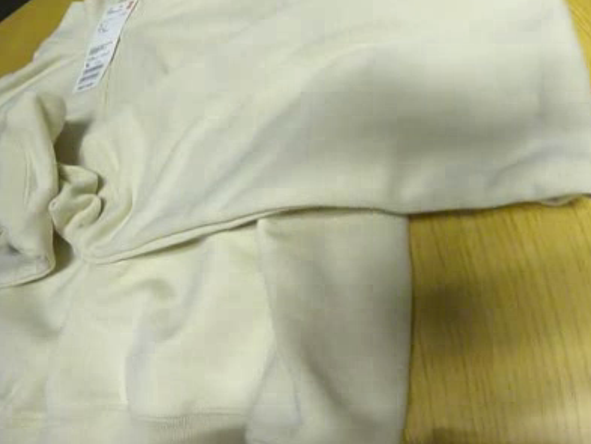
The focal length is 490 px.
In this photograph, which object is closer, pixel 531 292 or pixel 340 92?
pixel 531 292

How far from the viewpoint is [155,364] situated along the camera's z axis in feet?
0.70

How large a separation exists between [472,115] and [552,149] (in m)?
0.04

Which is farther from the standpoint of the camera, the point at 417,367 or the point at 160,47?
the point at 160,47

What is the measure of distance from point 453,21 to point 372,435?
229 millimetres

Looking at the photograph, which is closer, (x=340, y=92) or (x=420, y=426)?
(x=420, y=426)

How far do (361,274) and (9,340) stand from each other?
24.7 cm

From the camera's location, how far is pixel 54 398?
23.9cm

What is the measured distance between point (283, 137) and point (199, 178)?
0.05 meters

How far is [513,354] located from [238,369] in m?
0.12

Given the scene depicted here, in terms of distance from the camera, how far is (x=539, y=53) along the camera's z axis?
0.20 metres

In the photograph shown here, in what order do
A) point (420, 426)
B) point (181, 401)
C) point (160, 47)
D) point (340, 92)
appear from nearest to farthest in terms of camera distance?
point (420, 426)
point (181, 401)
point (340, 92)
point (160, 47)

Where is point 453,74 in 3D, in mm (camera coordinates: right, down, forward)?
(75, -82, 215)

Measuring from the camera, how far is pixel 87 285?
26.2 cm

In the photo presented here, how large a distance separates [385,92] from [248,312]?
133 millimetres

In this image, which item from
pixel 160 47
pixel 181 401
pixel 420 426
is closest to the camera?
pixel 420 426

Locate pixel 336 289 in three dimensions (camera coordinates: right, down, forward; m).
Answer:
(0.016, 0.031, 0.190)

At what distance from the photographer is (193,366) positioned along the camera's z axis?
8.16 inches

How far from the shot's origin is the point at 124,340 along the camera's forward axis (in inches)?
9.32

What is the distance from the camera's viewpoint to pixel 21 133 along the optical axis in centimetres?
26.9

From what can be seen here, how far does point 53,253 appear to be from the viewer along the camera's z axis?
0.895ft

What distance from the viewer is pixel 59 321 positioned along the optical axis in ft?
0.90

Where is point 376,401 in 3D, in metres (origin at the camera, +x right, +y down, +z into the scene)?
(0.030, 0.075, 0.166)
